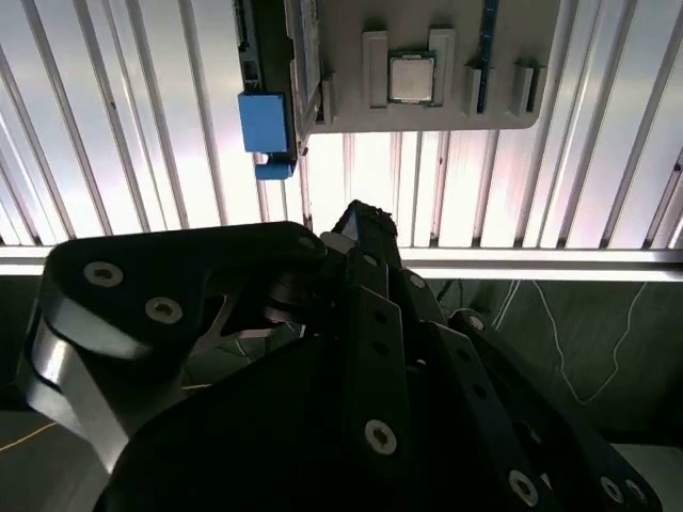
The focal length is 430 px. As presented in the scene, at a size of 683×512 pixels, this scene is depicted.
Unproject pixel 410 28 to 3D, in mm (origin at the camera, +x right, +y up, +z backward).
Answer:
(51, 163, -304)

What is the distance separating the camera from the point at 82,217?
411 mm

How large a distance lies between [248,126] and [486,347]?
14.4 centimetres

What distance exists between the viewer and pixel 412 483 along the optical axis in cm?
6.5

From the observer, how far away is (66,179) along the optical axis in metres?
0.391

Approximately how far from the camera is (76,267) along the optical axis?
0.235 ft

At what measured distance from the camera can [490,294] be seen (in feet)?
4.793

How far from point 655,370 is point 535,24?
179.9 cm

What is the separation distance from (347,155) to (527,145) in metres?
0.152

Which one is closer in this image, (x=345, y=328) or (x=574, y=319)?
(x=345, y=328)

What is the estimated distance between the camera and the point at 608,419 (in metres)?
1.770

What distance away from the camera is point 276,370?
7.7cm

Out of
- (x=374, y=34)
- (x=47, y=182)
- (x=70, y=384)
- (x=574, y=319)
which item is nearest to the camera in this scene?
(x=70, y=384)

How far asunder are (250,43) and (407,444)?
17.4 cm

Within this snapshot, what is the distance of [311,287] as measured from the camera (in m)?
0.112

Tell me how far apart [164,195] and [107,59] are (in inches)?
4.73

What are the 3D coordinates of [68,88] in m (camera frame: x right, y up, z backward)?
(-0.224, 0.138, -0.347)

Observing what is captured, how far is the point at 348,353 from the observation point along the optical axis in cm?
7.9

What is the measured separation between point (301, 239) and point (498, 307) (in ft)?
4.923

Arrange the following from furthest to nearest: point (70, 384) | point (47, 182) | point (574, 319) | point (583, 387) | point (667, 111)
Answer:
point (583, 387)
point (574, 319)
point (47, 182)
point (667, 111)
point (70, 384)

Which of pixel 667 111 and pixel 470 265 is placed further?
pixel 470 265

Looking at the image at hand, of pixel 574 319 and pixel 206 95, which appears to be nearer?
pixel 206 95

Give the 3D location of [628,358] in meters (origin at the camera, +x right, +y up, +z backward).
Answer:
(1.090, -0.397, -1.582)
